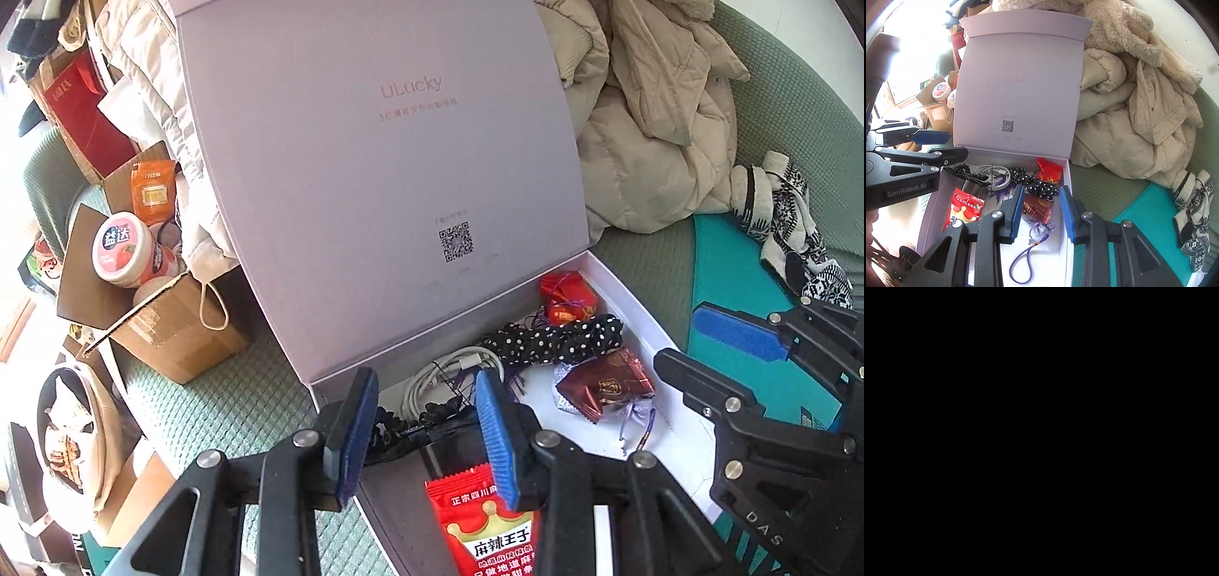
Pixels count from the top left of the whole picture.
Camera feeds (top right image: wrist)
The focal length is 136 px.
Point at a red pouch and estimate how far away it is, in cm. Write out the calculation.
Location: (1049, 172)
Edge pixels: (1038, 167), (1060, 176)
Apparent size = √((1060 - 1038)² + (176 - 167)²) = 24 px
Physical size ≈ 4.3 cm
Distance = focal length · physical size / apparent size = 136 · 4.3 / 24 = 24.4 cm
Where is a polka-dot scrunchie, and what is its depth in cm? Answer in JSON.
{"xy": [1036, 183], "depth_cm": 21.9}
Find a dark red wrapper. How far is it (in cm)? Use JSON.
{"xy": [1037, 207], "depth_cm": 18.9}
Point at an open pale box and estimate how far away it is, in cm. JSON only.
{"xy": [1067, 177], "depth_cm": 22.6}
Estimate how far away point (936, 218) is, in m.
0.16
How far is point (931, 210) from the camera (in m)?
0.15
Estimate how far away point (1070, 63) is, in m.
0.19
